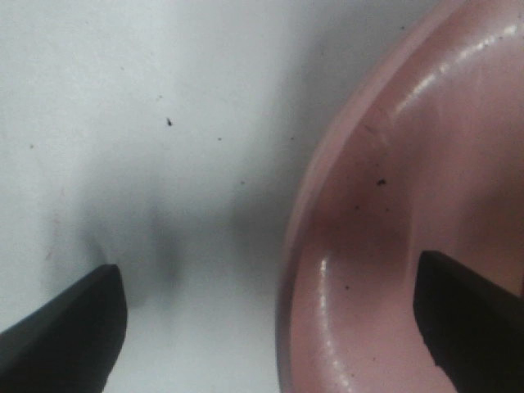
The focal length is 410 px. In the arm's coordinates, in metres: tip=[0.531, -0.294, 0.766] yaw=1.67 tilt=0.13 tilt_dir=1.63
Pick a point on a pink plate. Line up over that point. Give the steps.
Pink plate: pixel (415, 171)
Where the gripper would land: (258, 269)
Error right in the image: about 0.047 m
Error up in the image: about 0.032 m
Image right, in the arm's axes = (cos(yaw), sin(yaw)) = (cos(1.67), sin(1.67)) = (-0.099, 0.995)
Image up, in the arm's axes = (-sin(yaw), cos(yaw)) = (-0.995, -0.099)
Move = error right * image right + error up * image up = 0.047 * (-0.099, 0.995) + 0.032 * (-0.995, -0.099) = (-0.036, 0.044) m
Target = tip + move = (0.531, -0.294) + (-0.036, 0.044) = (0.495, -0.250) m
Distance to move = sqrt((-0.036)^2 + 0.044^2) = 0.057 m
Lined up before the move (within 0.02 m)? 0.057 >= 0.02, so no
